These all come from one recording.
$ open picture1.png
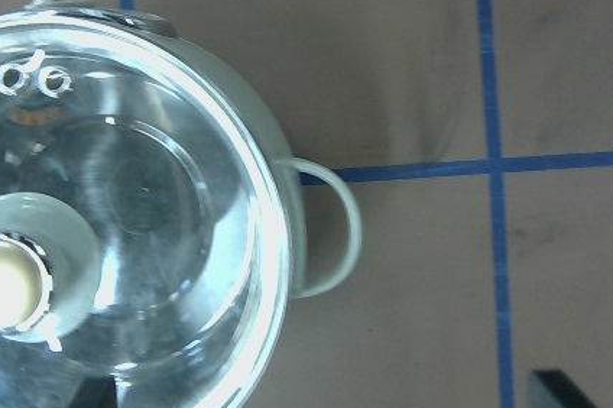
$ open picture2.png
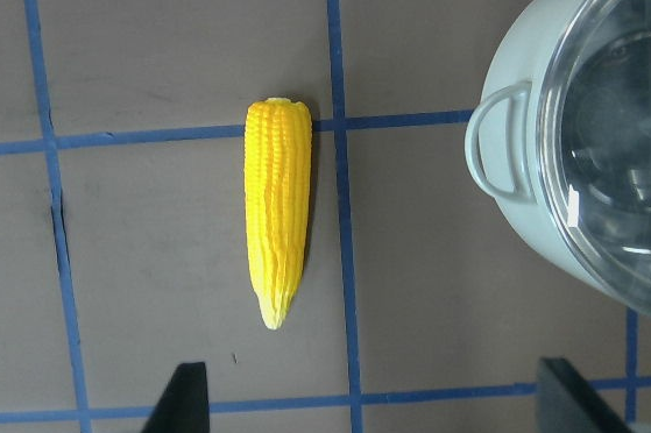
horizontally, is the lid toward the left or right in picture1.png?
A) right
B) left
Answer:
B)
